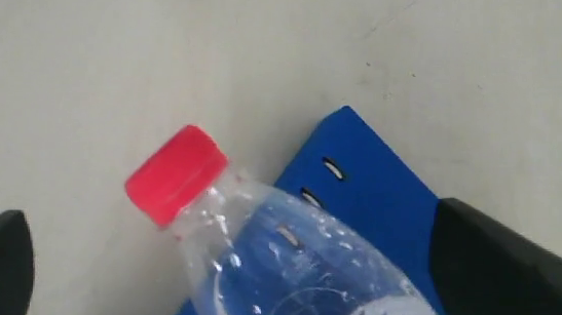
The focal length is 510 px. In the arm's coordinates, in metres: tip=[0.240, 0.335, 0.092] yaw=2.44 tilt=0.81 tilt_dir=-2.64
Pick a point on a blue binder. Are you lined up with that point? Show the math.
Blue binder: pixel (370, 187)
Spot straight below the gripper: (181, 254)
Error right in the image ≈ 0.100 m
Error up in the image ≈ 0.037 m
Image right, in the arm's axes = (cos(yaw), sin(yaw)) = (cos(2.44), sin(2.44)) = (-0.764, 0.645)
Image up, in the arm's axes = (-sin(yaw), cos(yaw)) = (-0.645, -0.764)
Move = error right × image right + error up × image up = 0.100 × (-0.764, 0.645) + 0.037 × (-0.645, -0.764) = (-0.100, 0.036) m
New position = tip + move = (0.240, 0.335) + (-0.100, 0.036) = (0.140, 0.371) m
Distance to move = √((-0.100)² + 0.036²) = 0.106 m
Lined up (within 0.02 m)? 0.106 ≥ 0.02, so no
